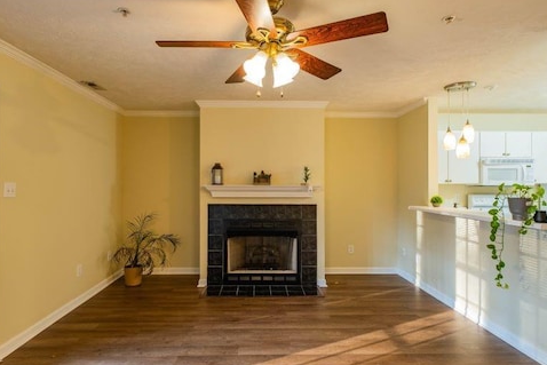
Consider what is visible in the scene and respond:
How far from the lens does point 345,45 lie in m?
2.43

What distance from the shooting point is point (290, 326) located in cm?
293

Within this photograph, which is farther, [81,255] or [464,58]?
[81,255]

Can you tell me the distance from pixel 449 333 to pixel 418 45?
98.5 inches

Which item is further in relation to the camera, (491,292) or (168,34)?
(491,292)

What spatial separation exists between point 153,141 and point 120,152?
19.4 inches

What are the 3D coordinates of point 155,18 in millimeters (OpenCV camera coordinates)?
(-776, -1068, 2010)

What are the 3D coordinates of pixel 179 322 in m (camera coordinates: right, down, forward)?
(-0.93, 1.36, 2.99)

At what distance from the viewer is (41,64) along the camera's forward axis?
2.72 metres

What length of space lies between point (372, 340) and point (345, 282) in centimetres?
158

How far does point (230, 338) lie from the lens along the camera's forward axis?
8.82 ft

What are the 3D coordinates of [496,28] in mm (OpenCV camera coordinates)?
(1521, -1058, 2191)

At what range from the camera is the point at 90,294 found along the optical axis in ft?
11.8

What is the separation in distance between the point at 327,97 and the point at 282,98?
1.87 feet

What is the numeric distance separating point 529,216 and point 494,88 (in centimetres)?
179

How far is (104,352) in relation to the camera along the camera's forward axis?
2.42 meters

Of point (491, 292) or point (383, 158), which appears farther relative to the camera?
point (383, 158)

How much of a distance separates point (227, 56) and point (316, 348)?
2.53 meters

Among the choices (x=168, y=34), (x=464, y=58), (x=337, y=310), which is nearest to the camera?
(x=168, y=34)

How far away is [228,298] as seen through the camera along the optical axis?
365 cm

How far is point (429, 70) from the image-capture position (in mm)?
2971

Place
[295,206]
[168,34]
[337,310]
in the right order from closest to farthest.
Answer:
[168,34]
[337,310]
[295,206]

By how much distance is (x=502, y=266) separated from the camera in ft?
8.47
